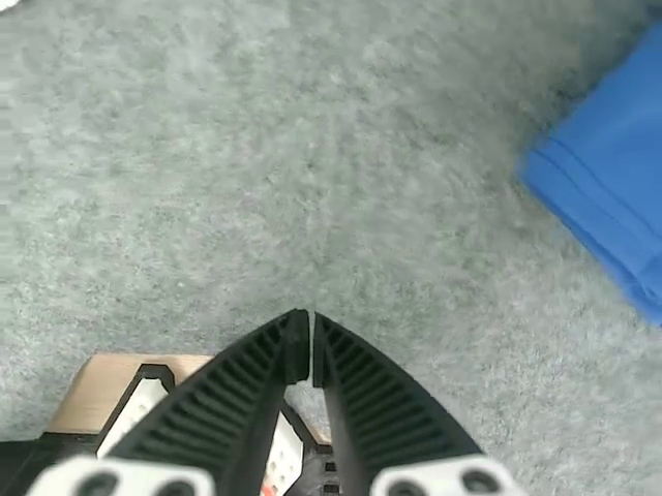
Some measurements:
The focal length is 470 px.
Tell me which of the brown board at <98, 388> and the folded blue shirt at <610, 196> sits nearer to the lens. folded blue shirt
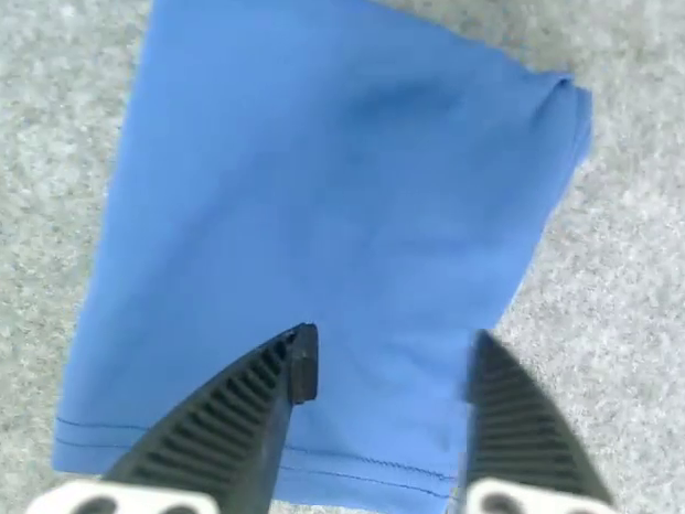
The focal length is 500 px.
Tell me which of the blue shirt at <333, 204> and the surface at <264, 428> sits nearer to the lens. surface at <264, 428>
